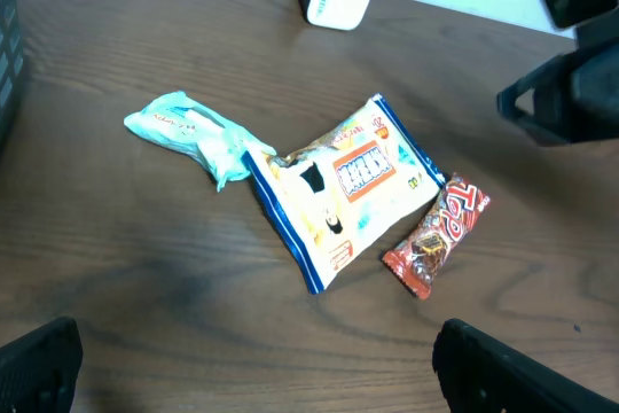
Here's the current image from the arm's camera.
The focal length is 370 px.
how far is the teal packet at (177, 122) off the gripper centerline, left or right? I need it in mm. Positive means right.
-71

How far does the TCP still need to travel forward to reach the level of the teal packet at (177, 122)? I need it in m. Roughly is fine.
0.27

